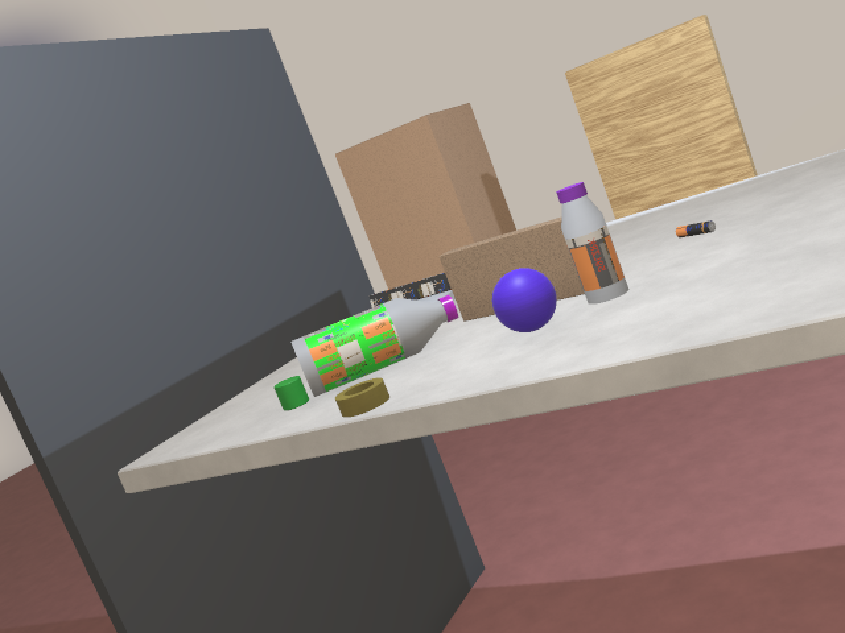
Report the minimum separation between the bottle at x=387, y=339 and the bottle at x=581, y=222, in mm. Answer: about 151 millimeters
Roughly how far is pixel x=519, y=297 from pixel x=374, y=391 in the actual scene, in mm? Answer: about 173 millimeters
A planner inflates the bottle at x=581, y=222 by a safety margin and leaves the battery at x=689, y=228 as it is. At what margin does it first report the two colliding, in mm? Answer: about 178 millimeters
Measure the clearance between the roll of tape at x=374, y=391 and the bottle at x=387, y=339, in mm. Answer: about 85 millimeters
